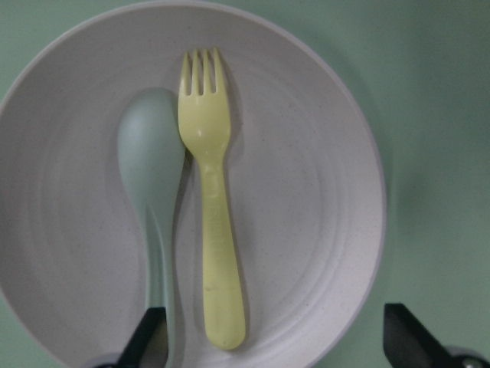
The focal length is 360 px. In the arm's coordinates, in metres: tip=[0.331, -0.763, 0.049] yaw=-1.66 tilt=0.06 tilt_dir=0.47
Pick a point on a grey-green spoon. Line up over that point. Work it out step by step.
Grey-green spoon: at (150, 147)
Spot straight below the gripper: (271, 286)
Offset right in the image: about -0.057 m
Offset up in the image: about 0.077 m
Image right, in the arm's axes = (cos(yaw), sin(yaw)) = (cos(-1.66), sin(-1.66)) = (-0.089, -0.996)
Image up, in the arm's axes = (-sin(yaw), cos(yaw)) = (0.996, -0.089)
Move = offset right * image right + offset up * image up = -0.057 * (-0.089, -0.996) + 0.077 * (0.996, -0.089) = (0.082, 0.050) m
Goal = tip + move = (0.331, -0.763) + (0.082, 0.050) = (0.413, -0.713) m
Distance to move = sqrt(0.082^2 + 0.050^2) = 0.096 m
Already lined up (within 0.02 m)? 0.096 >= 0.02, so no
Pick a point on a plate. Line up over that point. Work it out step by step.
Plate: at (305, 175)
Spot straight below the gripper: (271, 286)
Offset right in the image: about 0.020 m
Offset up in the image: about 0.061 m
Image right, in the arm's axes = (cos(yaw), sin(yaw)) = (cos(-1.66), sin(-1.66)) = (-0.089, -0.996)
Image up, in the arm's axes = (-sin(yaw), cos(yaw)) = (0.996, -0.089)
Move = offset right * image right + offset up * image up = 0.020 * (-0.089, -0.996) + 0.061 * (0.996, -0.089) = (0.059, -0.025) m
Goal = tip + move = (0.331, -0.763) + (0.059, -0.025) = (0.390, -0.788) m
Distance to move = sqrt(0.059^2 + (-0.025)^2) = 0.064 m
Already lined up (within 0.02 m)? 0.064 >= 0.02, so no
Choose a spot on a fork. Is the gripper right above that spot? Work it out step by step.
Fork: at (204, 126)
Spot straight below the gripper: (271, 286)
Offset right in the image: about -0.031 m
Offset up in the image: about 0.087 m
Image right, in the arm's axes = (cos(yaw), sin(yaw)) = (cos(-1.66), sin(-1.66)) = (-0.089, -0.996)
Image up, in the arm's axes = (-sin(yaw), cos(yaw)) = (0.996, -0.089)
Move = offset right * image right + offset up * image up = -0.031 * (-0.089, -0.996) + 0.087 * (0.996, -0.089) = (0.089, 0.023) m
Goal = tip + move = (0.331, -0.763) + (0.089, 0.023) = (0.420, -0.740) m
Distance to move = sqrt(0.089^2 + 0.023^2) = 0.092 m
Lined up (within 0.02 m)? 0.092 >= 0.02, so no
